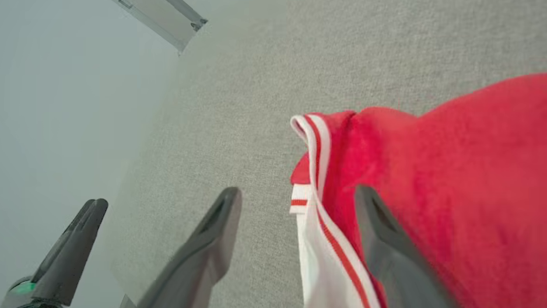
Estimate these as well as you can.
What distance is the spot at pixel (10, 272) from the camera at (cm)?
68.0 cm
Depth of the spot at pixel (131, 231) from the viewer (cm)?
36.7 cm
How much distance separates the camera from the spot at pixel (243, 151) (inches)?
10.6 in
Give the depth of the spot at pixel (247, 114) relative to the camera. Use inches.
11.6 in
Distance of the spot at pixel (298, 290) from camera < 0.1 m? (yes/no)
no
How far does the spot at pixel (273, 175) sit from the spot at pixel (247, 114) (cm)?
9.2 cm
